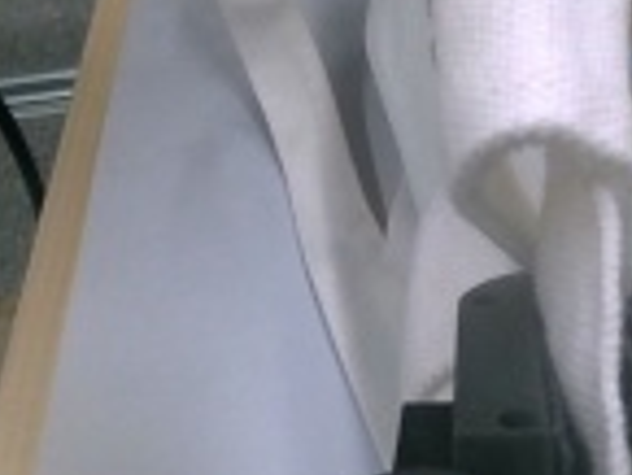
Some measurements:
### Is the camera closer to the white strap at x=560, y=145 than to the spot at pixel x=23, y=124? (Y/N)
Y

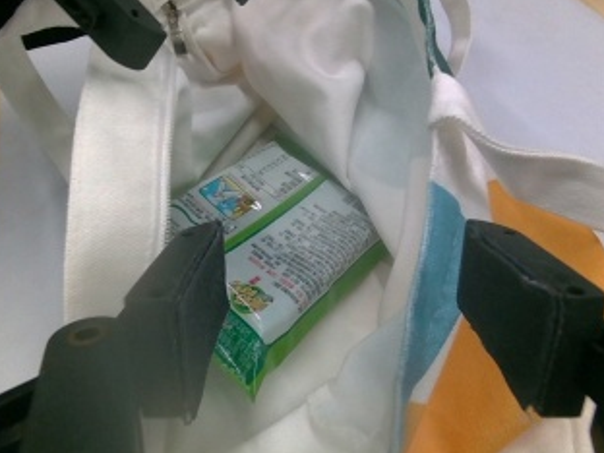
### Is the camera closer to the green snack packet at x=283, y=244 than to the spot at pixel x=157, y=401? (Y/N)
N

